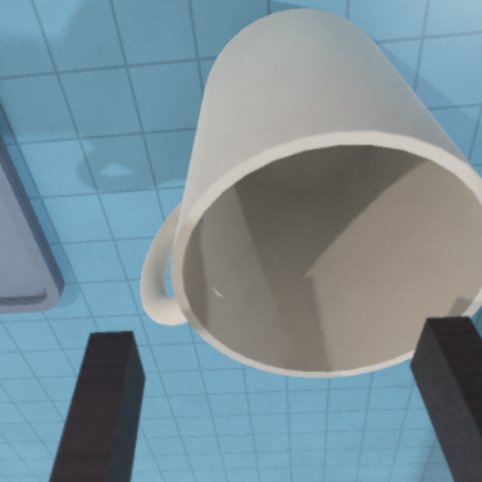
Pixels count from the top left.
Determine how far the end effector tips are from the mug. (in cm) 10.6
Fingertips to the point at x=63, y=42: how far? (in cm) 16.1
Checking alignment with the point at x=5, y=86: does the arm go left or right? left
